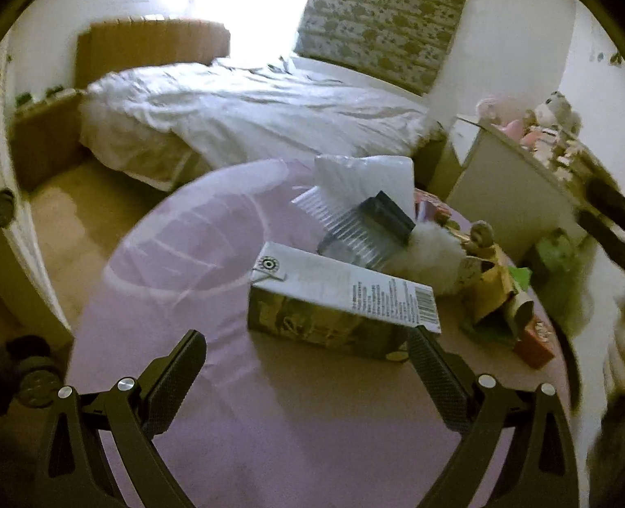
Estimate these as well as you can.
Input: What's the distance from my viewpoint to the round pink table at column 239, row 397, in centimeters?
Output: 11.9 cm
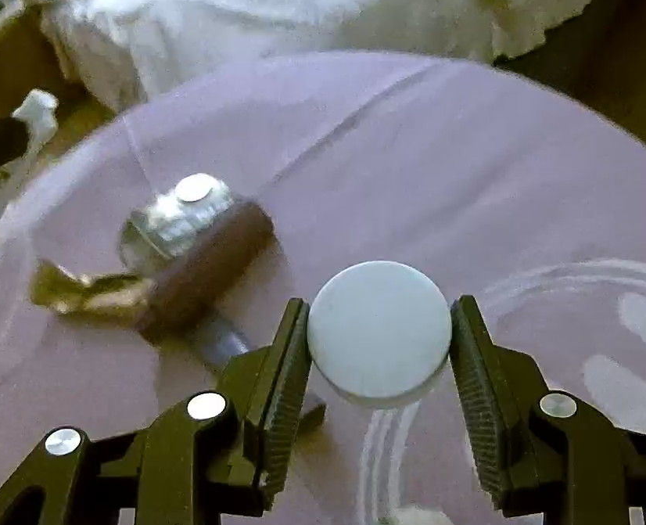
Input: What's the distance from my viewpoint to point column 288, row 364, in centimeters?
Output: 9.8 cm
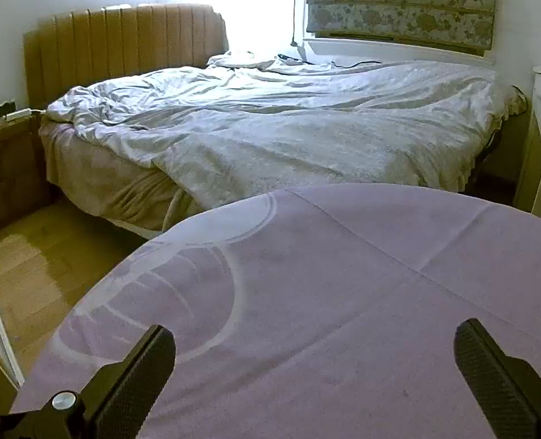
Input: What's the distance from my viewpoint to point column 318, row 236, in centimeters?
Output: 32.8 cm
